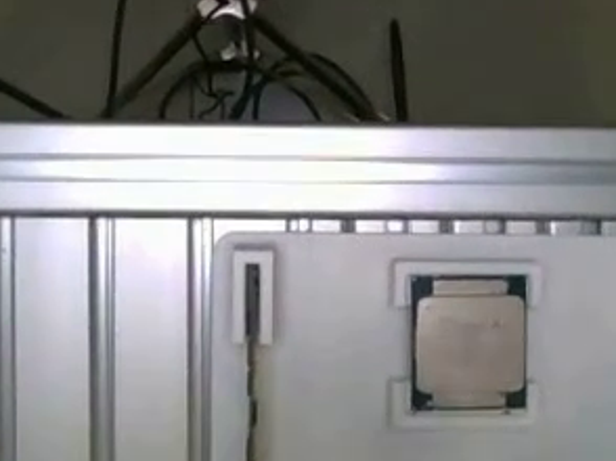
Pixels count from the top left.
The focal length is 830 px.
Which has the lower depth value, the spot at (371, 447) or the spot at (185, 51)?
spot at (371, 447)
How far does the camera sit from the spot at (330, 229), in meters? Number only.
0.329
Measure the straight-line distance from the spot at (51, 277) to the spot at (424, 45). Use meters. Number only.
0.935
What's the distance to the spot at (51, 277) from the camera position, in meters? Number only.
0.325
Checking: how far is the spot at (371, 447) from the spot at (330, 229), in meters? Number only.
0.087
